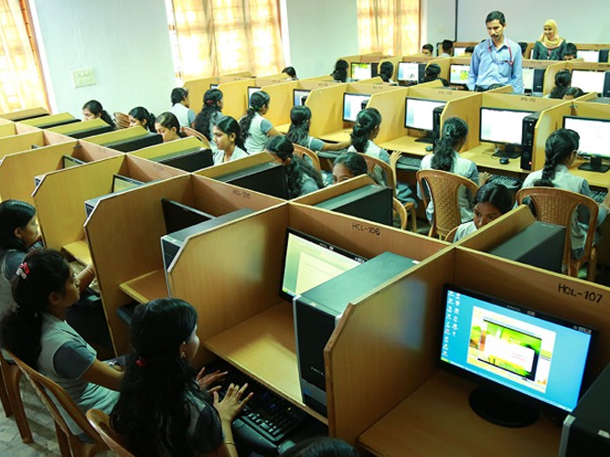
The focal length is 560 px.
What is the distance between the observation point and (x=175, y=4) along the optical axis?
23.2 ft

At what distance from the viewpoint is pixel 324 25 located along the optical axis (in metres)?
8.71

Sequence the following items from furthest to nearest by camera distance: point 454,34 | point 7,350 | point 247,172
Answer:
point 454,34
point 247,172
point 7,350

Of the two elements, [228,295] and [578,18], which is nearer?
[228,295]

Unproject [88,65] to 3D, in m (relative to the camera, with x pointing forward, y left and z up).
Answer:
(6.32, 2.44, 1.84)

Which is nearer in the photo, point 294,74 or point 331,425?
point 331,425

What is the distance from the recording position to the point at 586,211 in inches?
117

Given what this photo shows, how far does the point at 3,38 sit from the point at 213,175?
177 inches

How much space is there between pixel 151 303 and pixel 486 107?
3.60 m

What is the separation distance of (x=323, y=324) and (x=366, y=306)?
0.41 ft

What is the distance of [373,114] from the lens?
12.9 ft

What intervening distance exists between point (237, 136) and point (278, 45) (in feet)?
17.1

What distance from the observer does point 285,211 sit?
7.12ft

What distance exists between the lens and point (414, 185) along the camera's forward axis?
467 centimetres

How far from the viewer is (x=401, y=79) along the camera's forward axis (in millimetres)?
7906

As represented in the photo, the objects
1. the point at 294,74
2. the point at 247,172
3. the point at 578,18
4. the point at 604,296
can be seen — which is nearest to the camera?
the point at 604,296

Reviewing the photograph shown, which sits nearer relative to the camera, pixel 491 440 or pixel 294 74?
pixel 491 440

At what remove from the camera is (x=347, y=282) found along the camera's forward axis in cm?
154

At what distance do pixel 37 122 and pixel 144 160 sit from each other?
205 centimetres

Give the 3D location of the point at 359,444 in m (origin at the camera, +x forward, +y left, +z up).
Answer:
(1.52, -0.15, -0.59)

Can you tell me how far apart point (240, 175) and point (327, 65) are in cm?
675

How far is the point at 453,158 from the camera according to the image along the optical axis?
3.57 m

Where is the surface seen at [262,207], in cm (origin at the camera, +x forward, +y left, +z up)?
(233, 18, 9)
